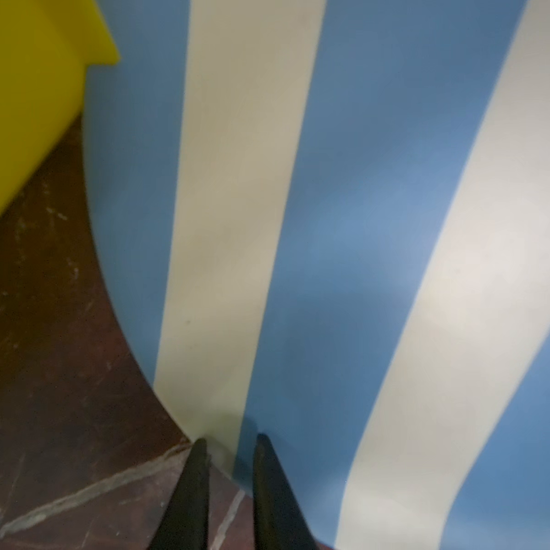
[INFO] L/R of the blue-and-cream striped plate at pixel (409,239) w.r.t. gripper: right
[INFO] the blue-and-cream striped plate at pixel (409,239) depth (inches): 3
